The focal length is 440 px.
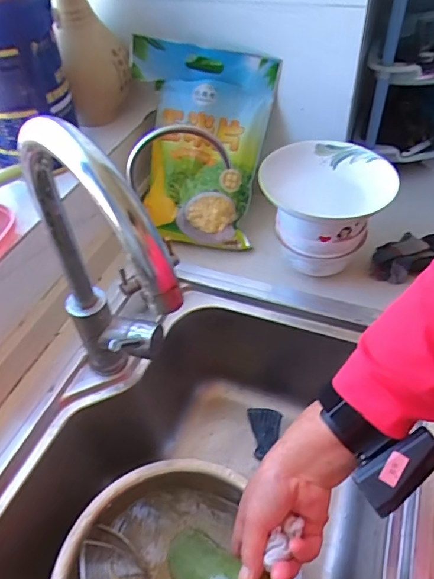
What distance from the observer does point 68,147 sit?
0.28 metres

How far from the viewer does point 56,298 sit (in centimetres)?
60.0

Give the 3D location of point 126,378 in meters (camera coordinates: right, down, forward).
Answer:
(-0.119, 0.116, 0.581)

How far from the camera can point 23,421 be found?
563 millimetres

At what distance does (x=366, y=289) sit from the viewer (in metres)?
0.63

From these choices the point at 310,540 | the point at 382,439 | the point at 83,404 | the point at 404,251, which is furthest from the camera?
the point at 404,251

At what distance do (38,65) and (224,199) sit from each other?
0.961 feet

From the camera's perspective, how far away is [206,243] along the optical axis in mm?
687

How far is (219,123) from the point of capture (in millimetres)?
664

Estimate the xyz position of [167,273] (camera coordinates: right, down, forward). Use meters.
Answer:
(-0.032, -0.010, 0.284)

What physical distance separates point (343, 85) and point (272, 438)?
1.738ft

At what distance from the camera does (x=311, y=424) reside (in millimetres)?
365

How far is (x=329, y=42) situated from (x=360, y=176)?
0.18m

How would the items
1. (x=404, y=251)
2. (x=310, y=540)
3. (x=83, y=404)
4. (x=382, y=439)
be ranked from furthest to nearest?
(x=404, y=251) > (x=83, y=404) > (x=310, y=540) > (x=382, y=439)

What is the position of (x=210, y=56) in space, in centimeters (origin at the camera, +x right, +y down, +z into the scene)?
(-1.0, -33.5, 63.9)

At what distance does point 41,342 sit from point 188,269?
226 millimetres

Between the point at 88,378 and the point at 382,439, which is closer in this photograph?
the point at 382,439

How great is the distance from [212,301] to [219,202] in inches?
5.85

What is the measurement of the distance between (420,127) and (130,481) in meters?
0.69

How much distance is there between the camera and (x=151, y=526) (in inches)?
22.38

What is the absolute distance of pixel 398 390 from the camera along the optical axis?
33.3 cm

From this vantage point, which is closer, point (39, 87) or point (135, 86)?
point (39, 87)

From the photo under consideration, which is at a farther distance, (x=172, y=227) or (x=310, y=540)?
(x=172, y=227)
